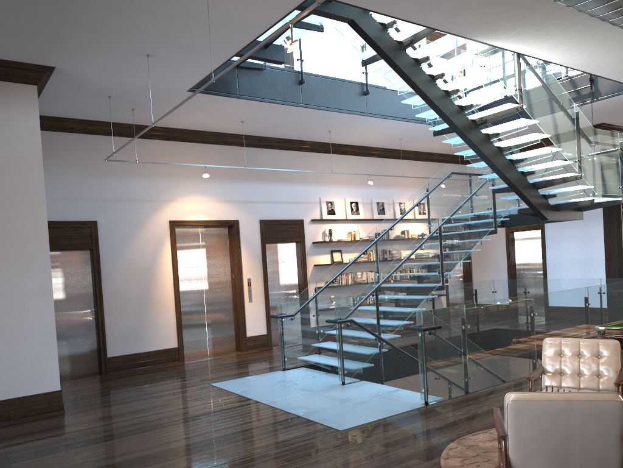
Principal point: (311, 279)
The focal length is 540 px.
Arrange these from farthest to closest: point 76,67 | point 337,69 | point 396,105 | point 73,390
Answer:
point 396,105 → point 337,69 → point 73,390 → point 76,67

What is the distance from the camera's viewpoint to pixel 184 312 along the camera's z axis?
1064cm

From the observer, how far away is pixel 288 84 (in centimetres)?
906

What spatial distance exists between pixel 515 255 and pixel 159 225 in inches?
364

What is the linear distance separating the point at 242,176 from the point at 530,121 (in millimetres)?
5674

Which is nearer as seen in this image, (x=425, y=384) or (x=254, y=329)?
(x=425, y=384)

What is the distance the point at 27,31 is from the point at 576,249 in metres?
11.8

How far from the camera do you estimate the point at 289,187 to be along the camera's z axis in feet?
38.5

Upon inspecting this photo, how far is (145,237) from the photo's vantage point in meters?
9.92

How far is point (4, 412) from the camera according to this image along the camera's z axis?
661 centimetres

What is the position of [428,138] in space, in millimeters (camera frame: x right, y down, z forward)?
(2666, -3234, 12347)

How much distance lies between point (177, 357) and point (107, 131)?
4271 mm

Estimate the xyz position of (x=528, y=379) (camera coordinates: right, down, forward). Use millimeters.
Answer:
(1955, 892, 4862)

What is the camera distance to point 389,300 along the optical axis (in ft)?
26.8

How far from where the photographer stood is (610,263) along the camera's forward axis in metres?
12.1

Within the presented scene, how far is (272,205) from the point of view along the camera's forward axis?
11503 millimetres

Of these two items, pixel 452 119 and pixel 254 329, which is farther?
pixel 254 329

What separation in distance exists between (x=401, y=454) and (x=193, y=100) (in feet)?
20.7

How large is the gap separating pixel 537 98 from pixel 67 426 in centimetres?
761

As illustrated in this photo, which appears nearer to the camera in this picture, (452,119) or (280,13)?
(280,13)

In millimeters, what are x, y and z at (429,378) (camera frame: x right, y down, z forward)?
(1384, 1143, 6309)

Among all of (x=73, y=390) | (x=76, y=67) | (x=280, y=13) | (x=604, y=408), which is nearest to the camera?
(x=604, y=408)

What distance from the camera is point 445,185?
11125mm
